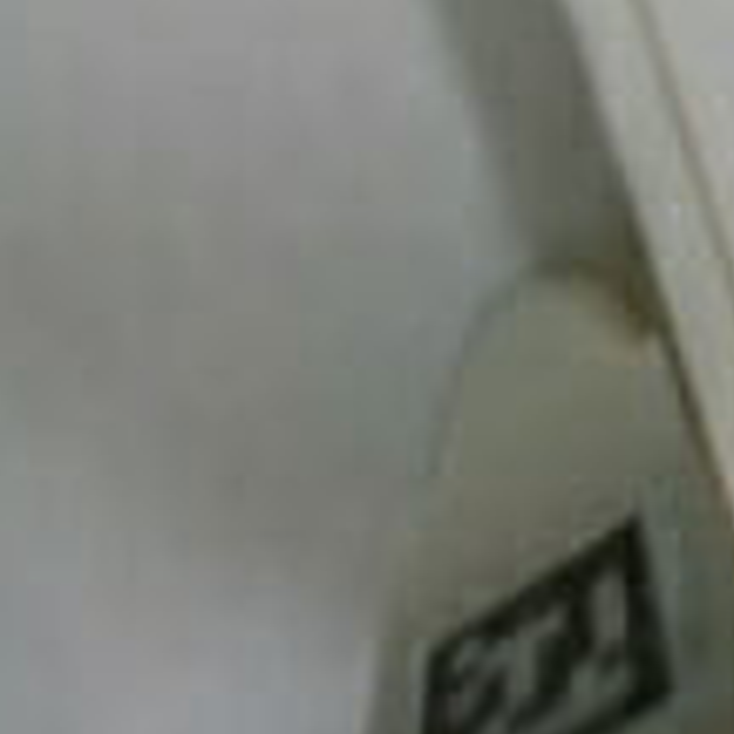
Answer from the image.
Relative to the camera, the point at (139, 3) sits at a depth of 5.5 inches.
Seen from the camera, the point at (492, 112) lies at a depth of 5.4 inches.
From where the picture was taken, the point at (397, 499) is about 5.8 inches away.
